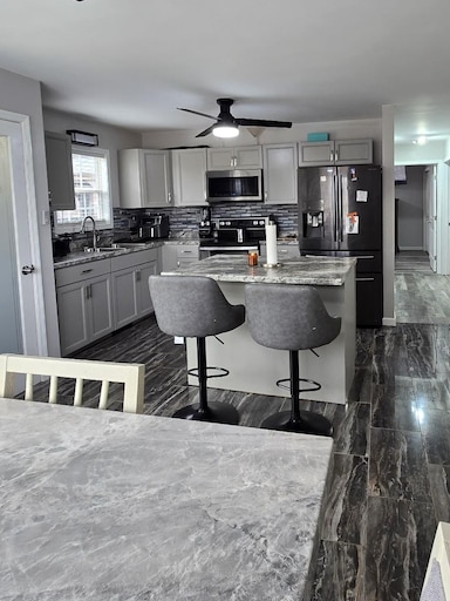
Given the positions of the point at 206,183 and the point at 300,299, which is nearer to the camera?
the point at 300,299

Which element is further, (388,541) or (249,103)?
(249,103)

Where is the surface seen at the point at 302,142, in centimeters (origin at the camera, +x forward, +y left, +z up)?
(495, -100, 202)

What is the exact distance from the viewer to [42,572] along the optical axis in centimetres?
79

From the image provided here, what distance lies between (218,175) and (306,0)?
361 cm

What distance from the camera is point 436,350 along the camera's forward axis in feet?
12.5

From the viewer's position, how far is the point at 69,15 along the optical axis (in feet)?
6.98

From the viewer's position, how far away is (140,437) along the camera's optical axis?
116cm

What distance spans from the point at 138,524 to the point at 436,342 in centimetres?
385

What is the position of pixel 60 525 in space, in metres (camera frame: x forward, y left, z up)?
(0.89, 0.29, -0.39)

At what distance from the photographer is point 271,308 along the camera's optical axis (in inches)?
93.8

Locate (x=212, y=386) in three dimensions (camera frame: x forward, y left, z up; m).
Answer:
(3.42, 0.06, -0.62)

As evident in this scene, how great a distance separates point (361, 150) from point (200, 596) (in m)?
4.89

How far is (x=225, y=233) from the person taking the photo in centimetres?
557

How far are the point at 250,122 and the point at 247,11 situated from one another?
178 centimetres

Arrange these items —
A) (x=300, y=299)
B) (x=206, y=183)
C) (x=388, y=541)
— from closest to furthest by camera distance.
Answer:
(x=388, y=541) → (x=300, y=299) → (x=206, y=183)

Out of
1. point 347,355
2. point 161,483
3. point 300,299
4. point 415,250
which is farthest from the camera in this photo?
point 415,250

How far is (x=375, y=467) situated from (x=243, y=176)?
392cm

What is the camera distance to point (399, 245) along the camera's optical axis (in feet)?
33.1

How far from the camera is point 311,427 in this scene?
267cm

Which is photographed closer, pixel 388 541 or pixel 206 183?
pixel 388 541

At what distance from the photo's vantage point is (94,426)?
48.5 inches

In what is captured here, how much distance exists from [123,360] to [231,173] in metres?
2.72
